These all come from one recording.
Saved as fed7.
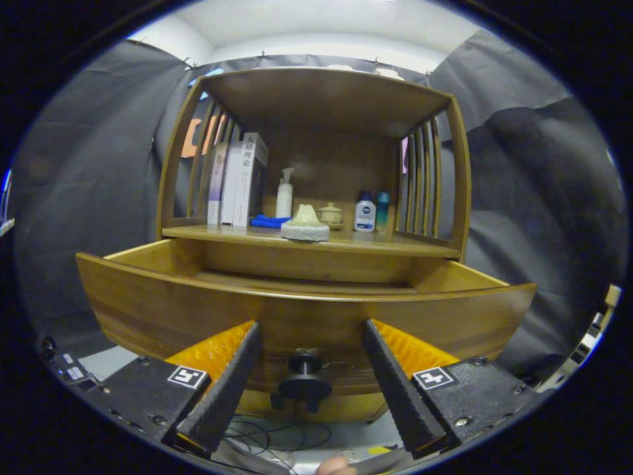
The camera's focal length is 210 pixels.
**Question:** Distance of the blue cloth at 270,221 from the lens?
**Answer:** 20 inches

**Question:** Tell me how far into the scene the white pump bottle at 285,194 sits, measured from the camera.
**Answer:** 23 inches

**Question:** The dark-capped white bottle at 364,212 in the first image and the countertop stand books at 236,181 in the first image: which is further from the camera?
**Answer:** the dark-capped white bottle

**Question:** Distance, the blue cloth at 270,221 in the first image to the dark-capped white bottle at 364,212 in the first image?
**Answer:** 11 inches

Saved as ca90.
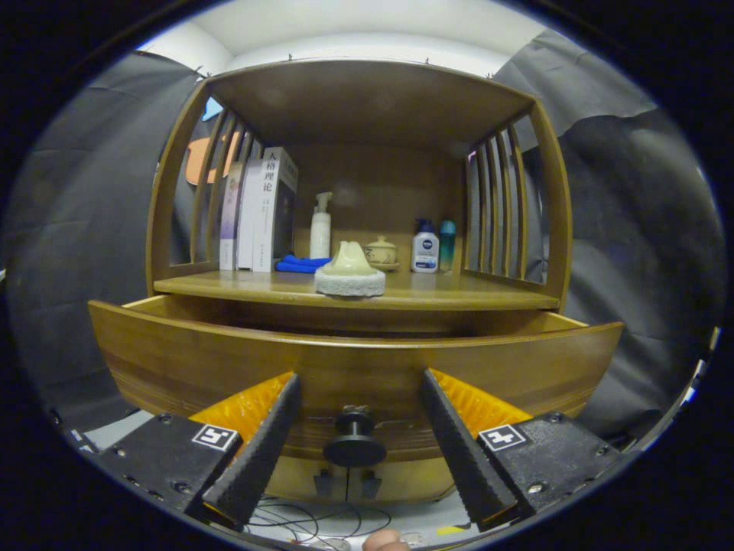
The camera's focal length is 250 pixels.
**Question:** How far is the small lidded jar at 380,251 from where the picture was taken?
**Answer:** 20 inches

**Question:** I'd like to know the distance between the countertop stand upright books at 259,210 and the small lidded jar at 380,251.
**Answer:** 10 inches

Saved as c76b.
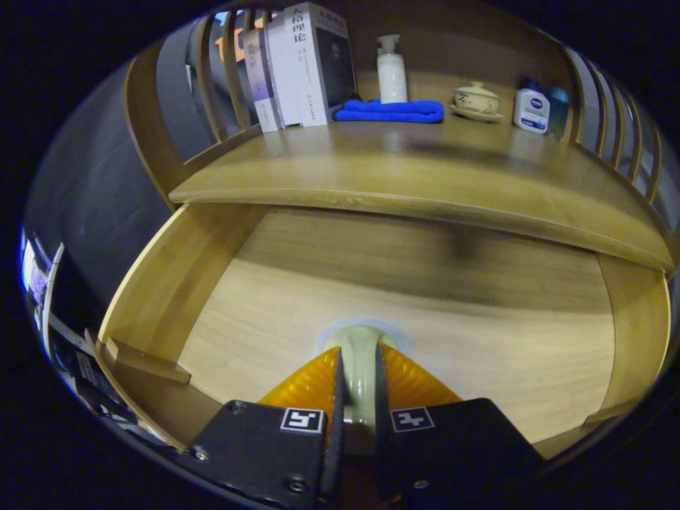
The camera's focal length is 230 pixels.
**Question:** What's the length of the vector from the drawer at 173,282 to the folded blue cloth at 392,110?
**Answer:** 13 inches

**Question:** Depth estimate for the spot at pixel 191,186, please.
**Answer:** 7 inches

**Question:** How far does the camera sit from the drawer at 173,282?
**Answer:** 7 inches

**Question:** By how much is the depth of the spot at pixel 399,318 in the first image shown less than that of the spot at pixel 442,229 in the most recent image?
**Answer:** 4 inches

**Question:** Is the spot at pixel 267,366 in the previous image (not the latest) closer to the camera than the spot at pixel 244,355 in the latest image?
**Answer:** yes

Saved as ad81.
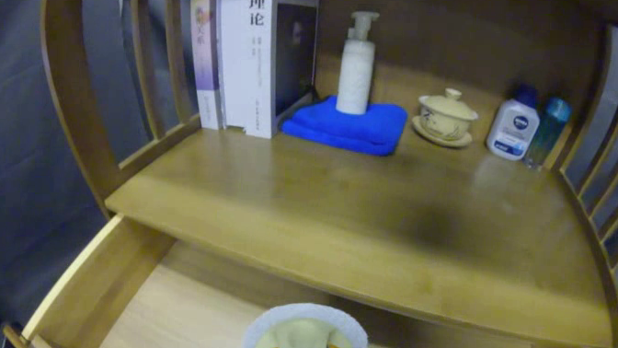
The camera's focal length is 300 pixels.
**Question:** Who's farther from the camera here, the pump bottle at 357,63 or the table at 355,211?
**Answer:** the pump bottle

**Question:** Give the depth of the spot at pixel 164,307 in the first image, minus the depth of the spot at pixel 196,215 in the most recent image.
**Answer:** -4 inches

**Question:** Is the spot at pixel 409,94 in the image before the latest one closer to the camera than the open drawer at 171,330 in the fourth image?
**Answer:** no

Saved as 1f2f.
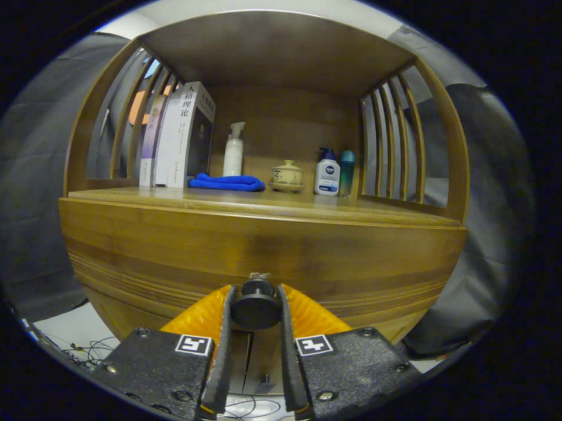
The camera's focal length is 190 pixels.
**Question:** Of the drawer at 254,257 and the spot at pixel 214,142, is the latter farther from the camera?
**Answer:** yes

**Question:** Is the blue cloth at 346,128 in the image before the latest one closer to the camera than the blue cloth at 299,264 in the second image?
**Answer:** yes

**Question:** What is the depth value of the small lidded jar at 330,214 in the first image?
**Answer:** 22 inches

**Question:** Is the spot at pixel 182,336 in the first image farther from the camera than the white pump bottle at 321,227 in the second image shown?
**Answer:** no

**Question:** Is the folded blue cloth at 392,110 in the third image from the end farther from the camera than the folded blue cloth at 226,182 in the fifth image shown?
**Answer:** no

